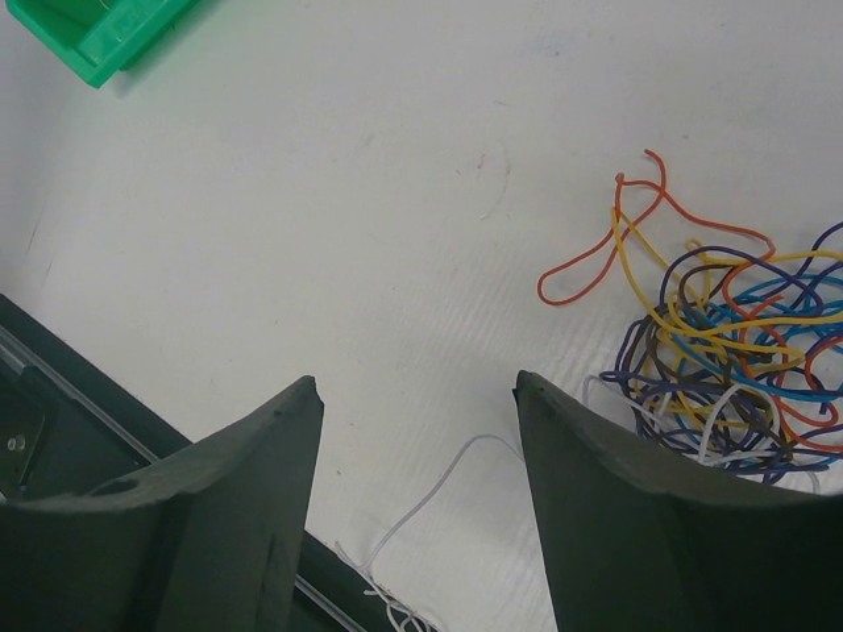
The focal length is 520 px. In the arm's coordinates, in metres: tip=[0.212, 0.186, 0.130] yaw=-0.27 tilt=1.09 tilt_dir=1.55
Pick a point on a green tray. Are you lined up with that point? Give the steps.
Green tray: pixel (98, 36)
Going straight down, the gripper lands at: (522, 392)
Gap right in the image ≈ -0.298 m
Gap up in the image ≈ 0.264 m
Image right, in the arm's axes = (cos(yaw), sin(yaw)) = (cos(-0.27), sin(-0.27)) = (0.964, -0.267)
Image up, in the arm's axes = (-sin(yaw), cos(yaw)) = (0.267, 0.964)
Move = gap right × image right + gap up × image up = -0.298 × (0.964, -0.267) + 0.264 × (0.267, 0.964) = (-0.217, 0.334) m
Target = tip + move = (0.212, 0.186) + (-0.217, 0.334) = (-0.005, 0.520) m
Distance to move = √((-0.217)² + 0.334²) = 0.398 m
Lined up (within 0.02 m)? 0.398 ≥ 0.02, so no
